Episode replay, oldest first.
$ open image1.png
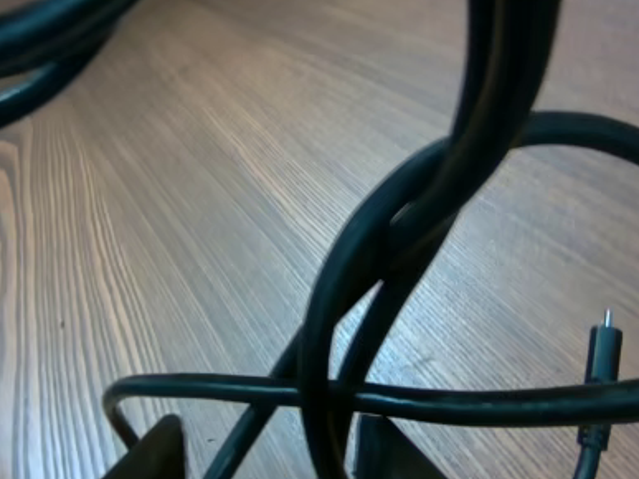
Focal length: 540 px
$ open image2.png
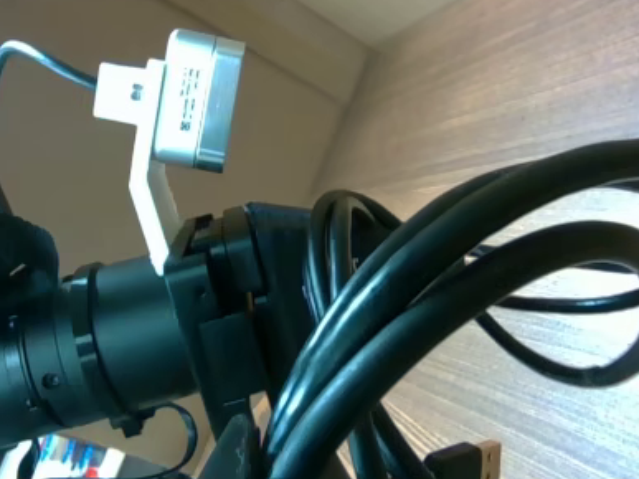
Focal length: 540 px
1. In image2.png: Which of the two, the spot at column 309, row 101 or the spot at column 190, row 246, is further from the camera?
The spot at column 309, row 101.
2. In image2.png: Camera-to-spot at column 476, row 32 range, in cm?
65.3 cm.
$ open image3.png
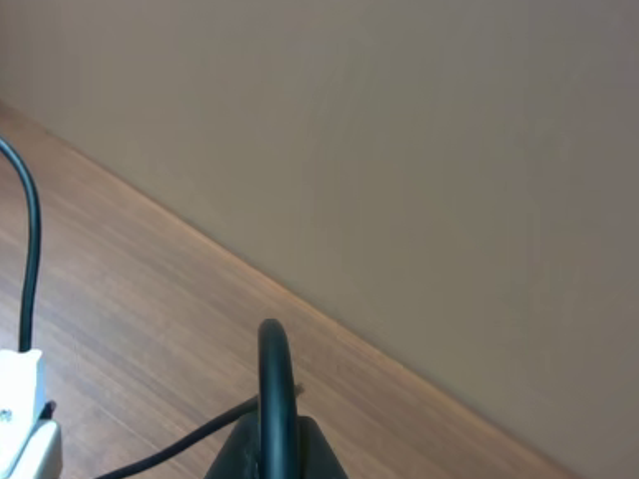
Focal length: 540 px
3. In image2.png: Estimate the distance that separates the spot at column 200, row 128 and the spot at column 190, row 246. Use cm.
3.8 cm.
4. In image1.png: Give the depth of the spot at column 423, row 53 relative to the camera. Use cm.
47.3 cm.
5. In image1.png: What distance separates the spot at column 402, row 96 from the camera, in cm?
44.3 cm.
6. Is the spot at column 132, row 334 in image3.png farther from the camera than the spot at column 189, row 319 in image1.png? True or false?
True.
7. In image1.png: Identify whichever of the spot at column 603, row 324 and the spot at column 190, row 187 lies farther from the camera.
The spot at column 190, row 187.
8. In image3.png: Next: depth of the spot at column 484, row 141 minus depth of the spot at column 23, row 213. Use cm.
-15.5 cm.
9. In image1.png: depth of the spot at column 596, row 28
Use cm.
42.1 cm.
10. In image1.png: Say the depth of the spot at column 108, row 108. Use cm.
61.2 cm.
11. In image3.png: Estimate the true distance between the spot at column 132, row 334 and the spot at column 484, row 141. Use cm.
41.6 cm.
